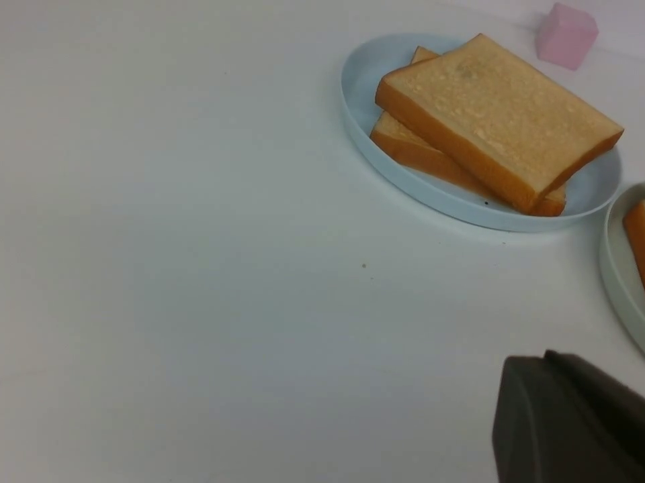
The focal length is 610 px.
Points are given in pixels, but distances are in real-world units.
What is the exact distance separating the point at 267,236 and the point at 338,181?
0.209ft

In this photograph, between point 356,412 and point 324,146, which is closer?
point 356,412

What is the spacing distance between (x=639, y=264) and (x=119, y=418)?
0.287 meters

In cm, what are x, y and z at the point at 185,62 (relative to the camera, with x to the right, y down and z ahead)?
(-8.6, -11.3, 38.1)

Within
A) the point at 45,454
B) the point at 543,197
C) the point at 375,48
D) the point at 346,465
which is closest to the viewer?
the point at 45,454

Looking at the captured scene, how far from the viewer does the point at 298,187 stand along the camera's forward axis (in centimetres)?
32.7

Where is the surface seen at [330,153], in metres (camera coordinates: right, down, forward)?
(0.004, -0.051, 0.353)

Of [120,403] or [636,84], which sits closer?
[120,403]

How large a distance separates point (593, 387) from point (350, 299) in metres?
0.183

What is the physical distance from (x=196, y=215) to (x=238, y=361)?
0.272 feet

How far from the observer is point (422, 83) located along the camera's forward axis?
1.194 ft

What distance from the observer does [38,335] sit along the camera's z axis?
23.0cm

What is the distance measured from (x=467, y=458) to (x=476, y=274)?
0.103 m

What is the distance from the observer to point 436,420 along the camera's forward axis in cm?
24.9

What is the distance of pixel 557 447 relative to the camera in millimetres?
88

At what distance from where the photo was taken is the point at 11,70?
0.332m

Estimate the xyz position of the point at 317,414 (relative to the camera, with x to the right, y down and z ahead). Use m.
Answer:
(-0.002, 0.068, 0.237)

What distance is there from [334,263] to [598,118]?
0.689 feet

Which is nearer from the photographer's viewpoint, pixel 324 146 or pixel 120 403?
pixel 120 403

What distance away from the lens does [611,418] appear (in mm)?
94

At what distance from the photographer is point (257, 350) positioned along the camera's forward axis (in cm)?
25.0

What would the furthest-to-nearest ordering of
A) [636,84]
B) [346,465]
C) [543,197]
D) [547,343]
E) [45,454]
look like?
[636,84], [543,197], [547,343], [346,465], [45,454]

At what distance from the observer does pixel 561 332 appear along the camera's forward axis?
301 mm
